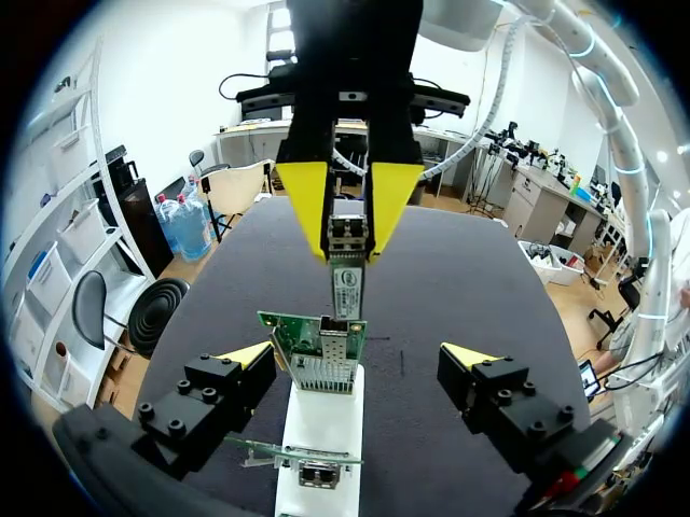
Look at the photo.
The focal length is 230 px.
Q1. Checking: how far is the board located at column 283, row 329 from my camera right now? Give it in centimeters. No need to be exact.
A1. The depth is 13 cm.

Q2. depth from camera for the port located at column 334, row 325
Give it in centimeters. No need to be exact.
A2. Maybe 13 cm.

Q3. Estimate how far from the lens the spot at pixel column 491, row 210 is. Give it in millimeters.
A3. Roughly 2172 mm from the viewpoint.

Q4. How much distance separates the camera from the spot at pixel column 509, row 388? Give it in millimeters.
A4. Looks like 63 mm.

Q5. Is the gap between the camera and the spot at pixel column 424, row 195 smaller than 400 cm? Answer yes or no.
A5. Yes.

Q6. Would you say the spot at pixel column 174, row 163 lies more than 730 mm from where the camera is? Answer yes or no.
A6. Yes.

